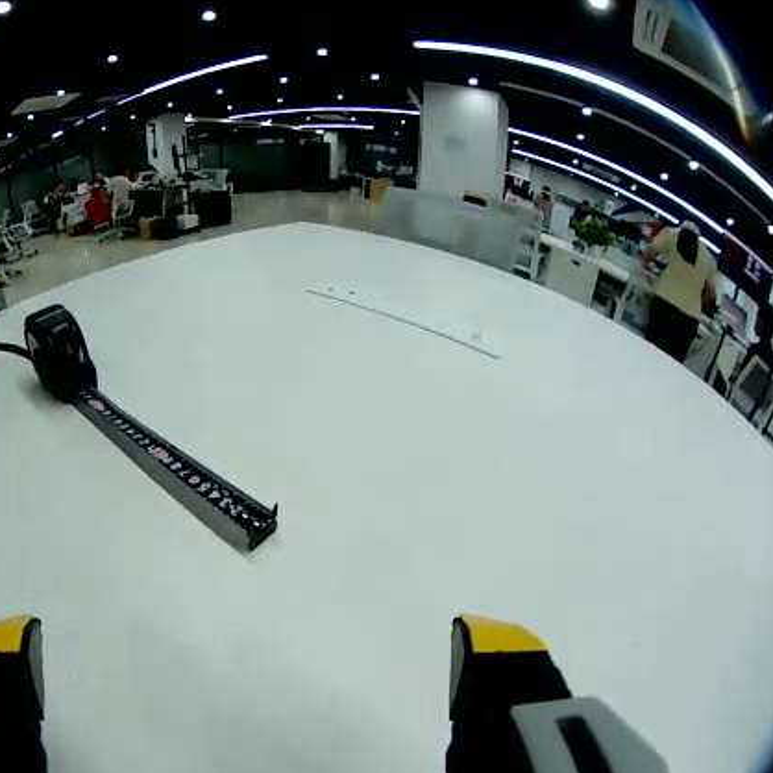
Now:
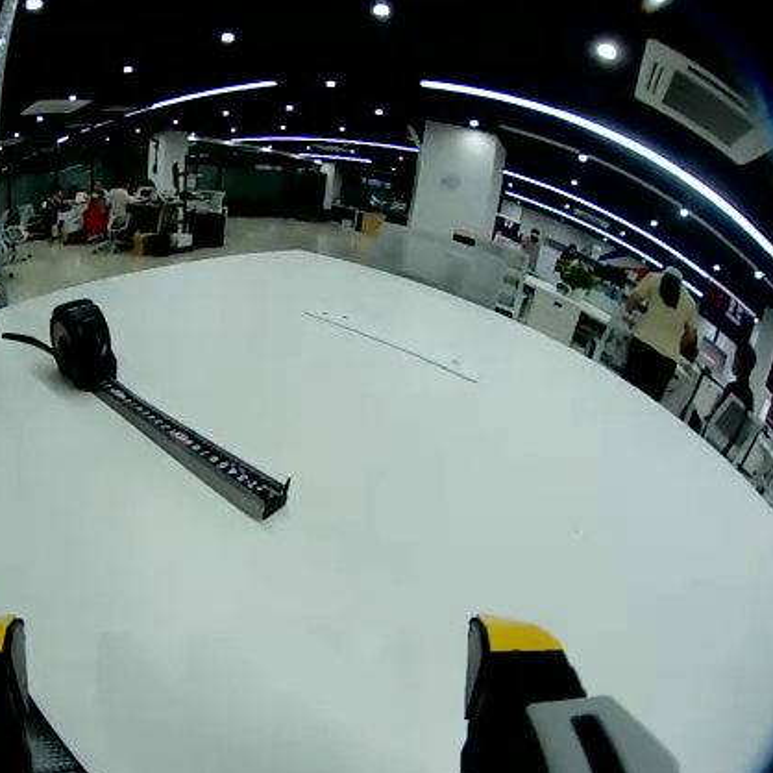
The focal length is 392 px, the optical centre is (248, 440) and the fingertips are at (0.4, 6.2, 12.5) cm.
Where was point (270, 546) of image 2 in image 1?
[259, 579]
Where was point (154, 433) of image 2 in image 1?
[133, 449]
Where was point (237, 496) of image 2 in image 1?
[221, 523]
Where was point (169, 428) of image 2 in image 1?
[148, 443]
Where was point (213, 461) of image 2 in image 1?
[194, 482]
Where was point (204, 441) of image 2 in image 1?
[185, 458]
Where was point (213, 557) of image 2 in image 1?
[193, 597]
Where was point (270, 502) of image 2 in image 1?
[256, 531]
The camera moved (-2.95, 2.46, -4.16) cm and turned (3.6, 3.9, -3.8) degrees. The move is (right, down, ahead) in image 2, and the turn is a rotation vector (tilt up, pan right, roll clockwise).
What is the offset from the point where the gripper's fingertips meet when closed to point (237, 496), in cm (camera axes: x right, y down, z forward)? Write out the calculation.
Match in image 1: (221, 523)
Lens distortion: small
Corrected for the turn = (221, 523) rotated by (-3.6, -3.9, 3.8) degrees = (187, 547)
Shift in y = 547 − 496 = 51 px
Pixels from centre = 547 − 440 = 107 px
Depth = (focal length × move down − pixels from centre × move ahead) / shift = (392 × 2.46 − 107 × (-4.16)) / 51 = (964.32 − (-445.12)) / 51 = 1409.44 / 51 = 27.6 cm
Right of the camera = (x − centre x) × depth / focal length = (237 − 248) × 27.6 / 392 = -0.8 cm
Down from the camera = (y − centre y) × depth / focal length = (496 − 440) × 27.6 / 392 = 3.9 cm
From the fingertips = (right, down, depth) − fingertips = (-0.8, 3.9, 27.6) − (0.4, 6.2, 12.5) = (-1.2, -2.3, 15.1) cm
If I closed now, would that point be between the fingertips? no
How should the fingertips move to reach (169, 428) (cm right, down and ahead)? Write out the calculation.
Match in image 1: (148, 443)
Lens distortion: small
Corrected for the turn = (148, 443) rotated by (-3.6, -3.9, 3.8) degrees = (118, 460)
Shift in x = 118 − 169 = -51 px
Pixels from centre = 118 − 248 = -130 px
Depth = (focal length × move right − pixels from centre × move ahead) / shift = (392 × (-2.95) − (-130) × (-4.16)) / (-51) = (-1156.4 − 540.8) / (-51) = -1697.2 / (-51) = 33.3 cm
Right of the camera = (x − centre x) × depth / focal length = (169 − 248) × 33.3 / 392 = -6.7 cm
Down from the camera = (y − centre y) × depth / focal length = (428 − 440) × 33.3 / 392 = -1.0 cm
From the fingertips = (right, down, depth) − fingertips = (-6.7, -1.0, 33.3) − (0.4, 6.2, 12.5) = (-7.1, -7.2, 20.8) cm
If I closed now, would that point be between the fingertips? no
